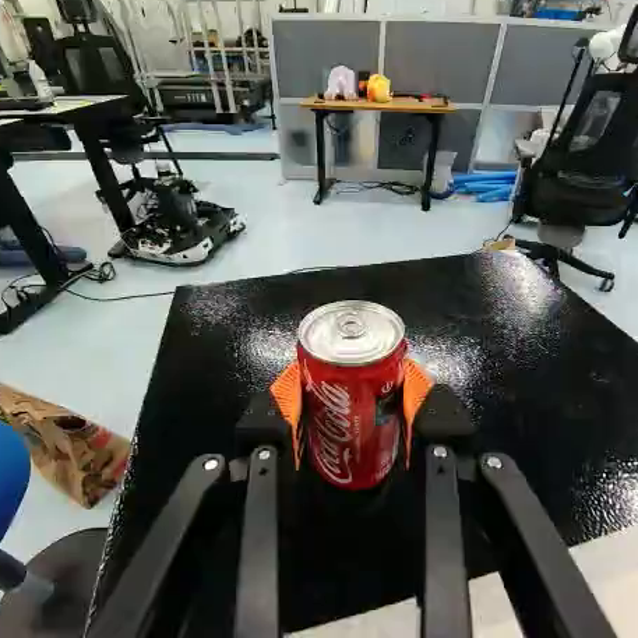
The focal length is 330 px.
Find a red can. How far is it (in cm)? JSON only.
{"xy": [353, 348], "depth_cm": 15.9}
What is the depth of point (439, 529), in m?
0.099
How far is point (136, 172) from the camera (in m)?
2.633
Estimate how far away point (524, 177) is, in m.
1.692
